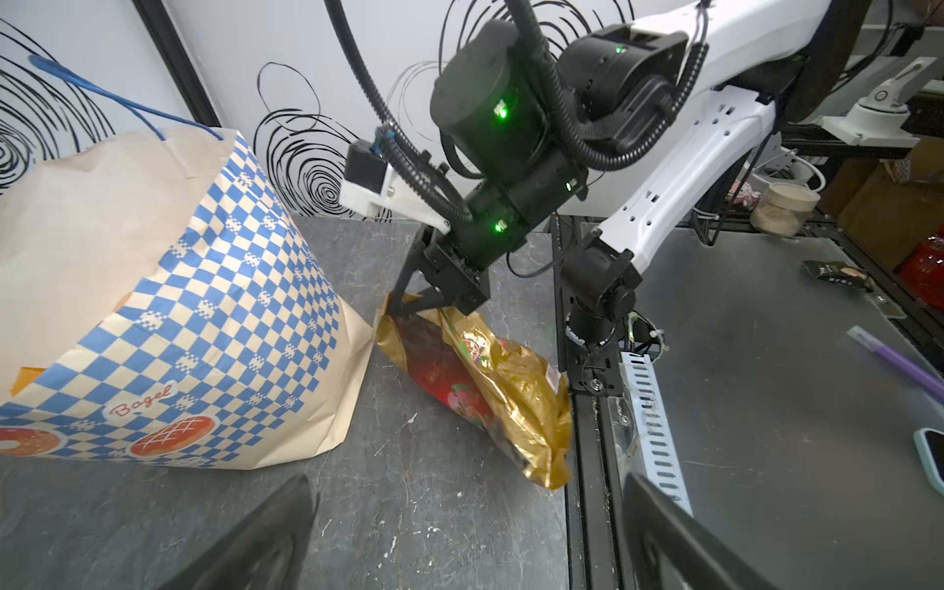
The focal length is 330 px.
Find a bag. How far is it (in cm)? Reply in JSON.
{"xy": [159, 265], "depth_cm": 21.8}
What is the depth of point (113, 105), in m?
0.54
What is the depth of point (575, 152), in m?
0.22
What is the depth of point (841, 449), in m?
0.38
